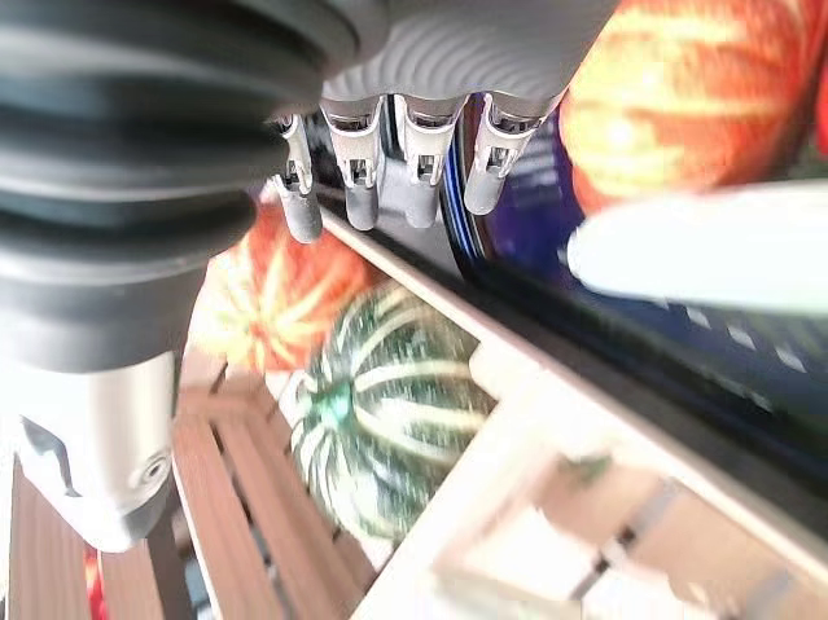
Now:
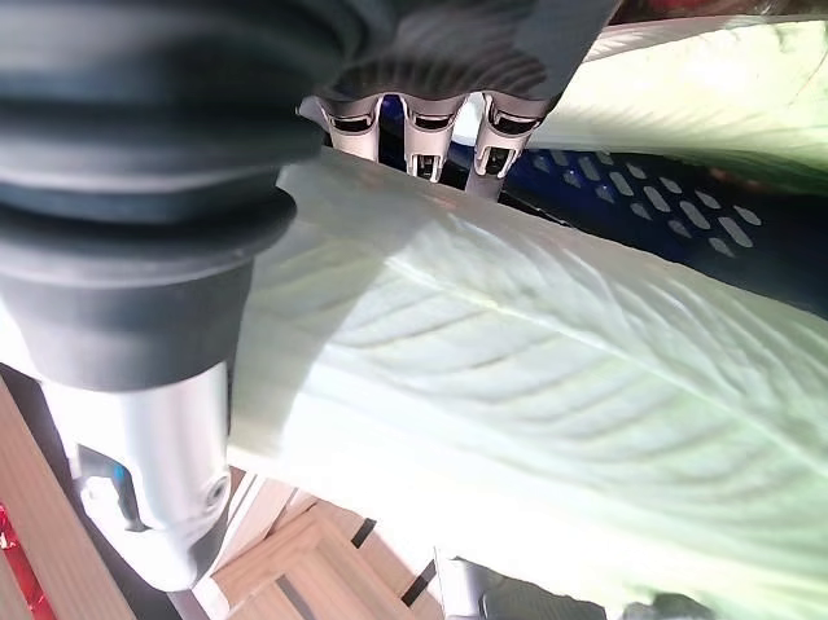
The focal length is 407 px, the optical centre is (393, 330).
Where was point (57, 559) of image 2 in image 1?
out of view
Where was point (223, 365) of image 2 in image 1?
on the gripper
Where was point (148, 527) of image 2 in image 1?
on the gripper
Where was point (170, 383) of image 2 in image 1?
on the gripper
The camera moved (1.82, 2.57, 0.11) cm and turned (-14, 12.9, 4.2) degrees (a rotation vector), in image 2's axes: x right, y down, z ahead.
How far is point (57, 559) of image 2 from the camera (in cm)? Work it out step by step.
Same point in image 1: out of view, so can't triangulate
Estimated depth ≈ 39.3 cm
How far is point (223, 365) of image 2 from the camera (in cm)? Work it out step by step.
Same point in image 1: it moves with the camera, so can't triangulate
Estimated depth ≈ 7.3 cm
